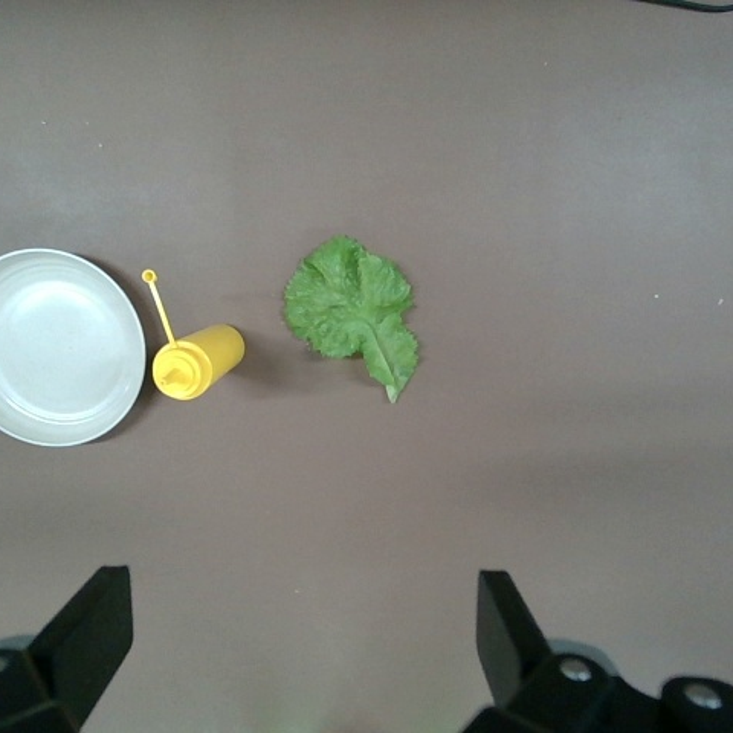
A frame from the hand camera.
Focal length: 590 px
Query: how far till the fingertips are even with the lettuce leaf at column 347, row 297
I need it in mm. Reply in plain English.
Result: Looking down the gripper's axis, the fingertips are behind the lettuce leaf at column 347, row 297 by 426 mm.
Query: hmm, the lettuce leaf at column 347, row 297... left of my hand or right? Reply in plain English.
Result: For alignment with the lettuce leaf at column 347, row 297, the direction of travel is right.
Query: Relative to the claw's center line in the wrist camera, how far up or down is the lettuce leaf at column 347, row 297? I need it in mm. Reply in plain English.
Result: In the gripper frame, the vertical correction needed to align with the lettuce leaf at column 347, row 297 is 81 mm up.
